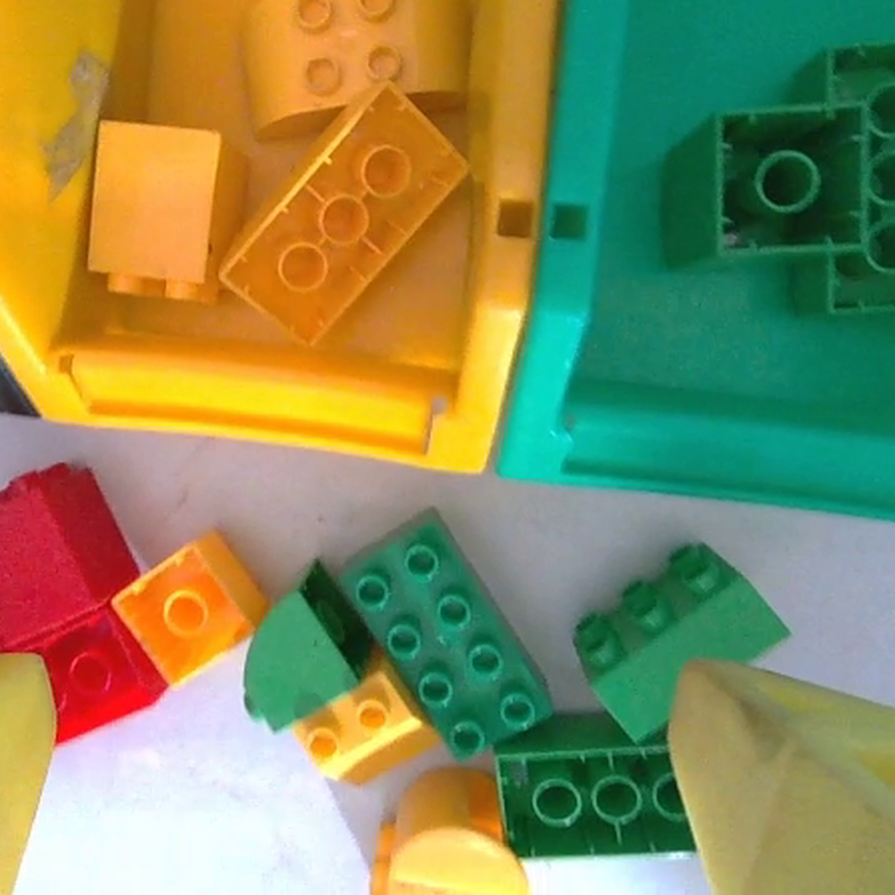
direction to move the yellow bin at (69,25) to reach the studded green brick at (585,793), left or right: right
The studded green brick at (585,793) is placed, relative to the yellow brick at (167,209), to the right in this shot.
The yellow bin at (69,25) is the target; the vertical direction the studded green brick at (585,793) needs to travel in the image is up.
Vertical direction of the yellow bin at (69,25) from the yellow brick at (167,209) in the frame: up
